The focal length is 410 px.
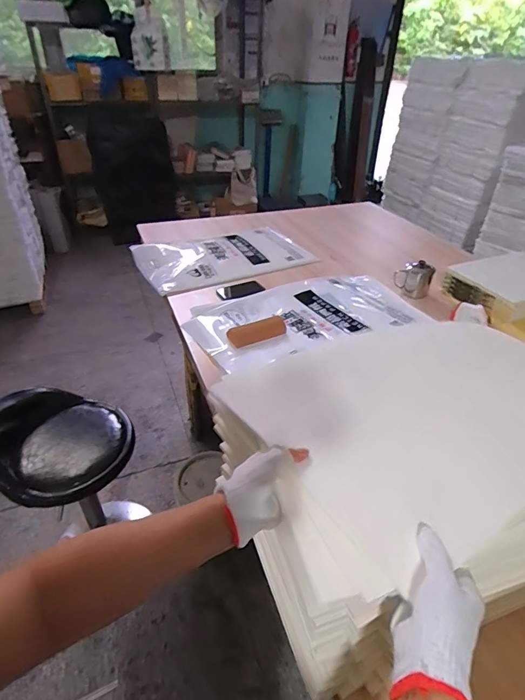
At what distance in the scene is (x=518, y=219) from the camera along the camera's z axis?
7.096 feet

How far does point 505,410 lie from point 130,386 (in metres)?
1.858

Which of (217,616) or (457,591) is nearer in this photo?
(457,591)

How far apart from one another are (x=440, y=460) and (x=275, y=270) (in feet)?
3.409

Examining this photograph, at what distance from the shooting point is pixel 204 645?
4.006 ft

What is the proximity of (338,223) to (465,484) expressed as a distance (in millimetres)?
1561

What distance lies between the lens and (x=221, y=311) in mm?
1183

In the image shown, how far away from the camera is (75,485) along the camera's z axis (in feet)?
3.421

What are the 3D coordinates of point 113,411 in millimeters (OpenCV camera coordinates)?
(-440, 181, 1219)

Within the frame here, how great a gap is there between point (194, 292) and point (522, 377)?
3.124 ft

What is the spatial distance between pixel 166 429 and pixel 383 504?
1.542 m

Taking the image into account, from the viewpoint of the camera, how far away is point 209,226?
1830 mm

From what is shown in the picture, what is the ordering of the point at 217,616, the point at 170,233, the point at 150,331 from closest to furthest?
the point at 217,616, the point at 170,233, the point at 150,331

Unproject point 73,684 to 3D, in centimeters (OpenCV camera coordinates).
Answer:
(-51.2, 90.7, 112.2)

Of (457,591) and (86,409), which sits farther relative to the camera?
(86,409)

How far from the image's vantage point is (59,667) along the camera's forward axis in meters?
1.086

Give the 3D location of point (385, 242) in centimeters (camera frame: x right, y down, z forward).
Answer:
(54.9, -47.9, 184.0)

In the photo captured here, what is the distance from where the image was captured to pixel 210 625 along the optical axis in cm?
125.7

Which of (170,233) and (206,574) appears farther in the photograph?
(170,233)

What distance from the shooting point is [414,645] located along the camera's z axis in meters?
0.327

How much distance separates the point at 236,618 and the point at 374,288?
1105 mm

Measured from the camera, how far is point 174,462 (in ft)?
5.851

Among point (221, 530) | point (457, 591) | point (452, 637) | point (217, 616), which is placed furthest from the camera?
point (217, 616)
